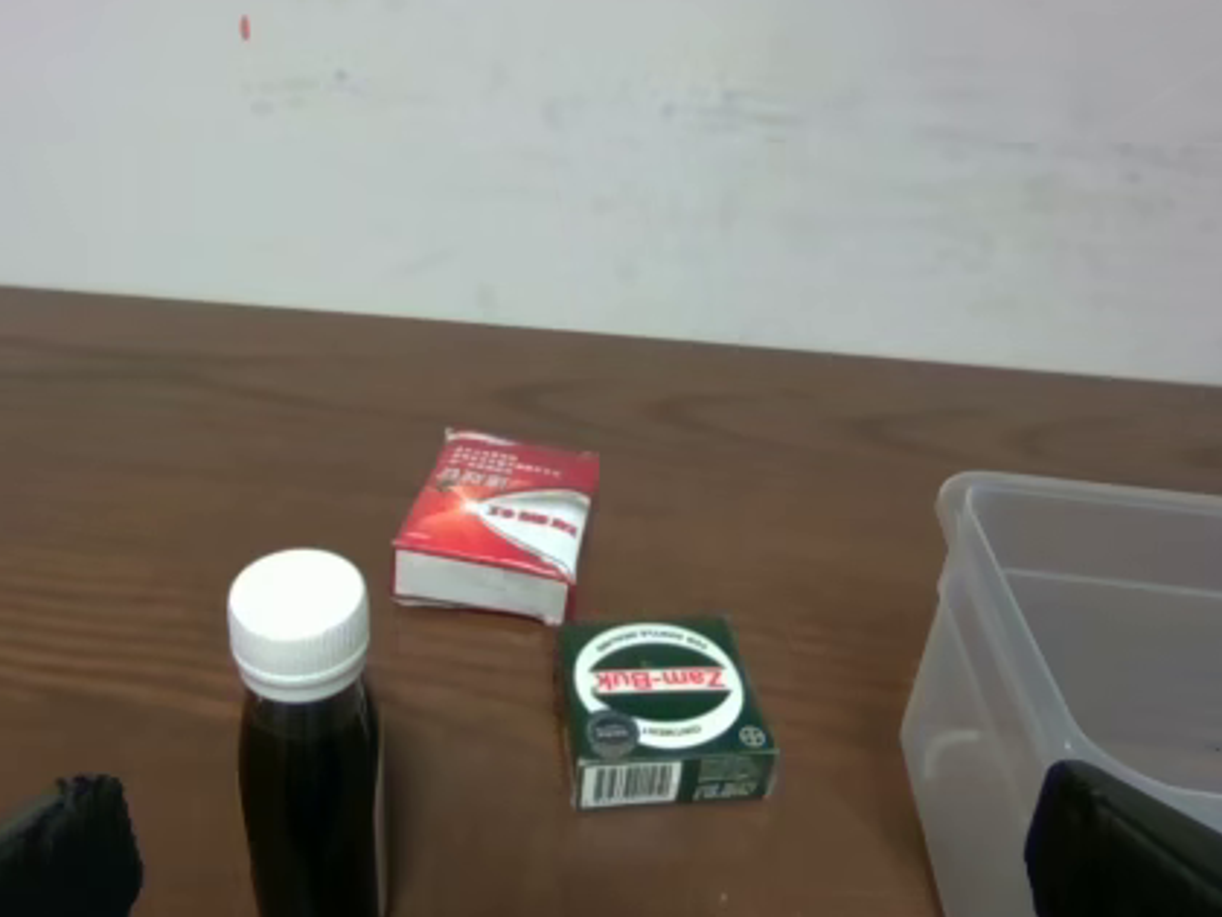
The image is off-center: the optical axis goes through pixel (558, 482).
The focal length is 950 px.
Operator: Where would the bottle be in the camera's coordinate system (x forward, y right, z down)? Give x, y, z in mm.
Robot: (208, -55, 60)
